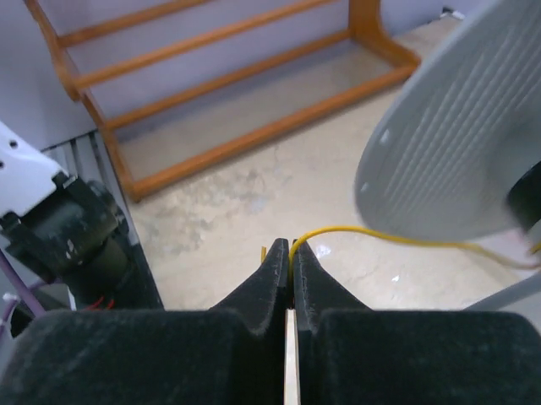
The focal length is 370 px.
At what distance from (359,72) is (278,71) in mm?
144

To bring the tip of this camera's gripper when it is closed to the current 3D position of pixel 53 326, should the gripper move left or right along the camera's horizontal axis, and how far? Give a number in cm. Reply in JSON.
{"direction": "left", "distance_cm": 2.8}

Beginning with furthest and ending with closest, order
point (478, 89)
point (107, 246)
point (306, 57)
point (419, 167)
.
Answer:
point (306, 57) → point (107, 246) → point (419, 167) → point (478, 89)

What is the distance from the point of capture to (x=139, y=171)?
0.540 metres

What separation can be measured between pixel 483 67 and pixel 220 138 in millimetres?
481

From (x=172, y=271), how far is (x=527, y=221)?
1.203 feet

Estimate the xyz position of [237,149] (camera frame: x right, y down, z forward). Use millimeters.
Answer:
(-46, -74, 518)

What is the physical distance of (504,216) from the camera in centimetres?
17.9

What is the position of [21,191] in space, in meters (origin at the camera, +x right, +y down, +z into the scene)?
(-0.190, -0.009, 0.291)

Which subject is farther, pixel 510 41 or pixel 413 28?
pixel 413 28

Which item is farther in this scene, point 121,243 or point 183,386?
point 121,243

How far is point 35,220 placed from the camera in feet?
0.978

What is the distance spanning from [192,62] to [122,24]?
123mm

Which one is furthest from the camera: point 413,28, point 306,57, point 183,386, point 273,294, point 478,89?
point 413,28

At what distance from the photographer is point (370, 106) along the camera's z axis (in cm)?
57.0

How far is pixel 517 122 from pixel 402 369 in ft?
0.429

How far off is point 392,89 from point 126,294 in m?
0.491

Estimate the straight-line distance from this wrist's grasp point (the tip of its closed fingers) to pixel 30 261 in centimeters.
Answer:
26.1

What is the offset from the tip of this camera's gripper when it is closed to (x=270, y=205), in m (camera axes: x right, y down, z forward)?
(-0.007, -0.014, 0.319)

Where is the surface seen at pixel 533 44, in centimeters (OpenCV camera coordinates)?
(7.6, -4.6, 10.0)

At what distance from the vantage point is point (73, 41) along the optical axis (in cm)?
49.8

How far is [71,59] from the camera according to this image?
49.7 centimetres

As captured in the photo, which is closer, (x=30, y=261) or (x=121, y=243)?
(x=30, y=261)

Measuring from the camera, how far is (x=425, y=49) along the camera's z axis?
660 millimetres

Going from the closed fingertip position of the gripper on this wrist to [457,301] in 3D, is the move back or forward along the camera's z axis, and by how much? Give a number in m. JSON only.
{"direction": "forward", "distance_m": 0.201}

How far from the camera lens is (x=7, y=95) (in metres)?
0.535

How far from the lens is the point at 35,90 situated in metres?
0.546
